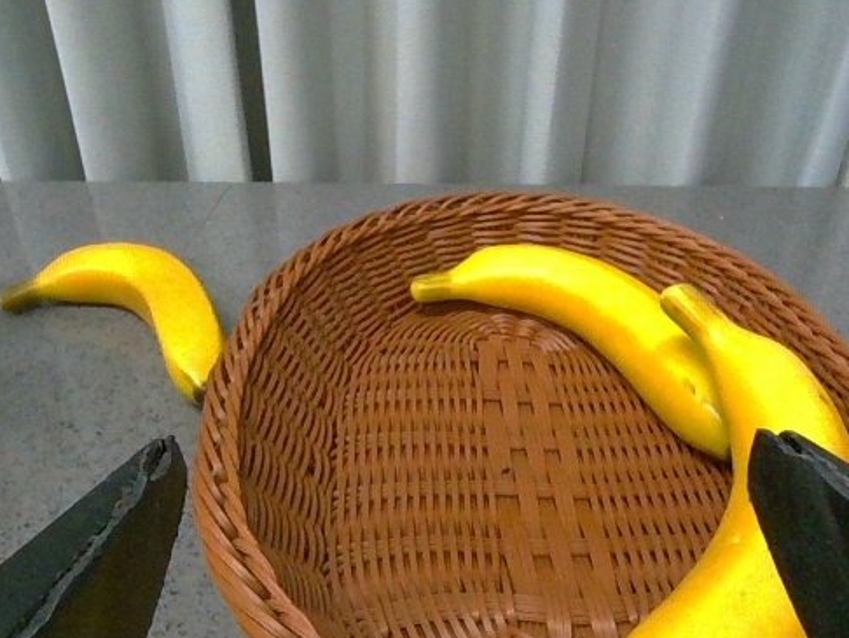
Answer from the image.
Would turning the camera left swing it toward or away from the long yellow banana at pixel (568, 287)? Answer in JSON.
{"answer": "away from"}
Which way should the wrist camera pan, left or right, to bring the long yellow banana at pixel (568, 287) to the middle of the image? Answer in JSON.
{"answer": "right"}
